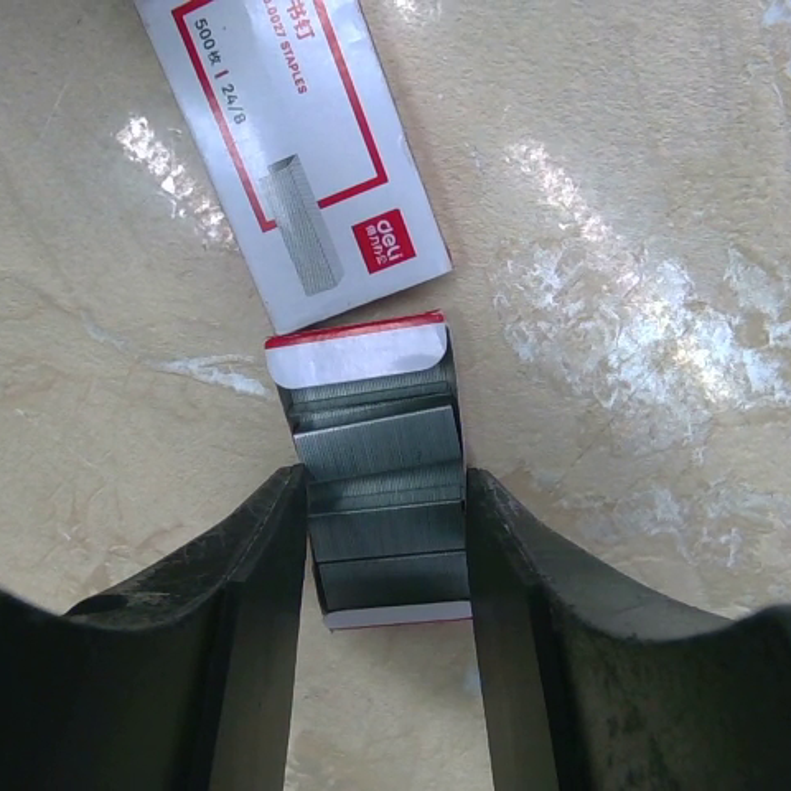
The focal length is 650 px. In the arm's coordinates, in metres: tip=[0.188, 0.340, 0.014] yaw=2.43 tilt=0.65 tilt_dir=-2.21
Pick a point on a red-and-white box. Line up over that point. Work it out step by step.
Red-and-white box: at (279, 86)
Spot straight below the gripper: (387, 483)
Offset right in the picture ≈ -0.019 m
Offset up in the picture ≈ 0.082 m
Picture right, in the arm's axes = (cos(yaw), sin(yaw)) = (cos(2.43), sin(2.43)) = (-0.757, 0.653)
Picture up, in the arm's axes = (-sin(yaw), cos(yaw)) = (-0.653, -0.757)
Move = offset right × picture right + offset up × picture up = -0.019 × (-0.757, 0.653) + 0.082 × (-0.653, -0.757) = (-0.039, -0.074) m
Target = tip + move = (0.188, 0.340) + (-0.039, -0.074) = (0.149, 0.266) m
Length of the move = √((-0.039)² + (-0.074)²) = 0.084 m
Lined up already (within 0.02 m)? 0.084 ≥ 0.02, so no
